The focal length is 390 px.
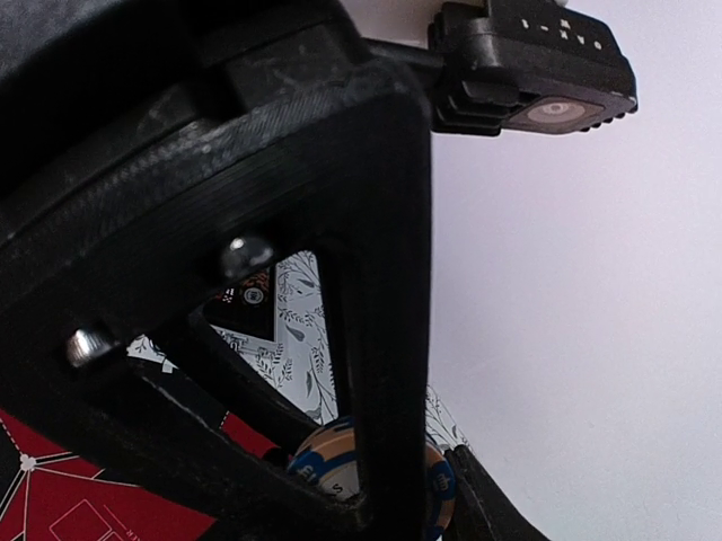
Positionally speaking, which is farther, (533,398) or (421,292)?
(533,398)

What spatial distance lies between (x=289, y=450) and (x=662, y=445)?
527mm

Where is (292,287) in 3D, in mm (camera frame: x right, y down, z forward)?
(-111, 32, 602)

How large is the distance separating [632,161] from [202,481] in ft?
1.833

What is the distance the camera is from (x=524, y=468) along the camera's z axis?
1.619ft

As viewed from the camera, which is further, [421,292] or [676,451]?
[676,451]

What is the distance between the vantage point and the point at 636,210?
41.2cm

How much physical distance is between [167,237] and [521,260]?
0.552 m

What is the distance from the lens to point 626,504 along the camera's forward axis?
0.376m

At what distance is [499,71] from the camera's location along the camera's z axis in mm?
65

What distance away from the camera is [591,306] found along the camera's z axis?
17.78 inches

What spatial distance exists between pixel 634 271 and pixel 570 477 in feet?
0.998

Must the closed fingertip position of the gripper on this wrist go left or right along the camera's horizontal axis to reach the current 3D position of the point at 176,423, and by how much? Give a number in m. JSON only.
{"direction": "left", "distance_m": 0.028}

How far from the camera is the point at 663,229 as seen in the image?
38.5 cm

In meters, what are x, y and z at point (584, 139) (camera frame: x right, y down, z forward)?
(0.313, -0.182, 0.459)

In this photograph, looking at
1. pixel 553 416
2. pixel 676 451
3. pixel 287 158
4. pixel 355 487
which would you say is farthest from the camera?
pixel 553 416

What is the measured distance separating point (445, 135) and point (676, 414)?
0.557 m

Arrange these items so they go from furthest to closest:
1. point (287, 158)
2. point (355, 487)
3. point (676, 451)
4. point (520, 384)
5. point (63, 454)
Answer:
point (520, 384)
point (676, 451)
point (63, 454)
point (355, 487)
point (287, 158)

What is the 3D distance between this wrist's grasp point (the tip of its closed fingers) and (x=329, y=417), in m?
0.393

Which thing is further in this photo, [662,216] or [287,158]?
[662,216]

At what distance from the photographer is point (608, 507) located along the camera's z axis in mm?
393

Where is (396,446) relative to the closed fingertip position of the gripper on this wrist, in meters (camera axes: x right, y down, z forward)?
(0.004, -0.026, -0.041)

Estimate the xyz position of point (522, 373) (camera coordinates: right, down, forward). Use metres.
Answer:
(0.234, 0.154, 0.514)

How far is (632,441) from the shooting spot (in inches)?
15.34

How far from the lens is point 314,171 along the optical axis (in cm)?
3.3

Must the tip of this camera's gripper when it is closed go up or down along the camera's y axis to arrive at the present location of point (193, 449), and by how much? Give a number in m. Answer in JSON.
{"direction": "up", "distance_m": 0.026}

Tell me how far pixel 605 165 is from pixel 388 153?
538 mm
